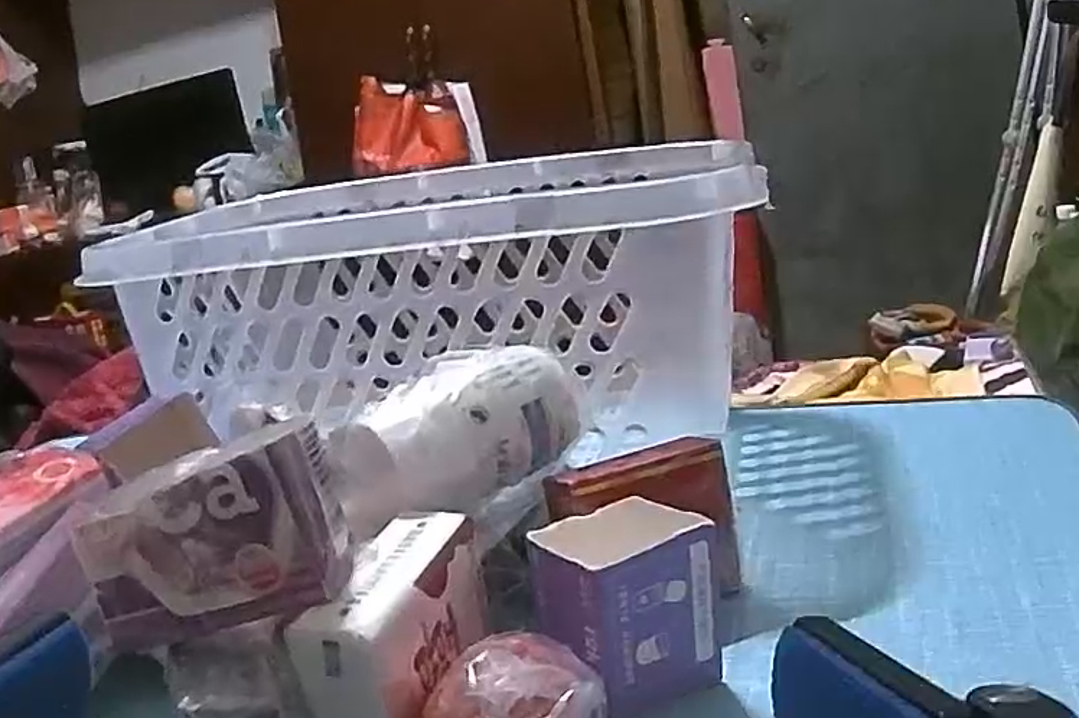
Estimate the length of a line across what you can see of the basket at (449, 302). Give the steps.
Physical size: about 24.6 cm
Edge pixels: (135, 348), (731, 290)
Apparent size = sqrt((731 - 135)^2 + (348 - 290)^2) = 599 px
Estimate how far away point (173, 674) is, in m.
0.253
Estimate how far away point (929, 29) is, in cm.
237.8
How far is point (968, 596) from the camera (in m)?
0.300
